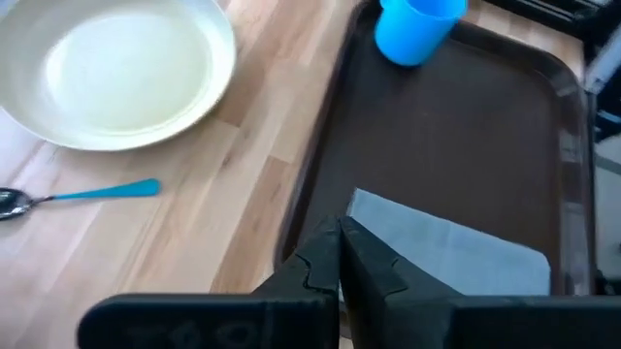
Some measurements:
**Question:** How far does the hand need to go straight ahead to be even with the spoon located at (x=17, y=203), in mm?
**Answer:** 179 mm

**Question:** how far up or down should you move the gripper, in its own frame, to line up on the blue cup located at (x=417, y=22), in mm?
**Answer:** Up 101 mm

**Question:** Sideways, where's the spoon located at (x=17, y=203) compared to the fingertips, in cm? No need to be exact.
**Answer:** Left 30 cm

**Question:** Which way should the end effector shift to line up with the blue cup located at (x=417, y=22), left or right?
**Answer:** Right

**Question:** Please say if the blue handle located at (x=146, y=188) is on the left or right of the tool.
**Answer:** Left

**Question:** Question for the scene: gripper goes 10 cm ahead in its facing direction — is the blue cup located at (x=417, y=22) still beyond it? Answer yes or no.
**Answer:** Yes

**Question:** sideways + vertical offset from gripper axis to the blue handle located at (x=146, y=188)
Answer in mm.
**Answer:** Left 187 mm; down 69 mm

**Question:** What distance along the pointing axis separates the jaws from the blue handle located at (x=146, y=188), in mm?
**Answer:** 210 mm

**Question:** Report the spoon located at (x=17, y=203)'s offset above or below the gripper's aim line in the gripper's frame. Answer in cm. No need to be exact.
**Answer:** Down 7 cm

